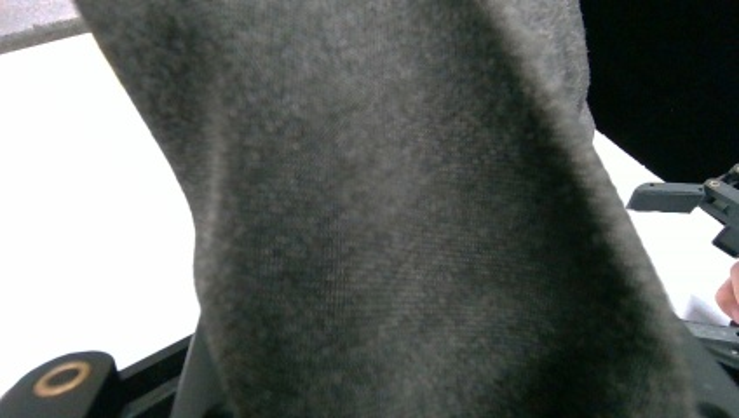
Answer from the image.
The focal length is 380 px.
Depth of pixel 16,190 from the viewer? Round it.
23cm
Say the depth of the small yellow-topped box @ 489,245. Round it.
I don't see any small yellow-topped box in this image.
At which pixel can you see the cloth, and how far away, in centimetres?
393,227, 6cm
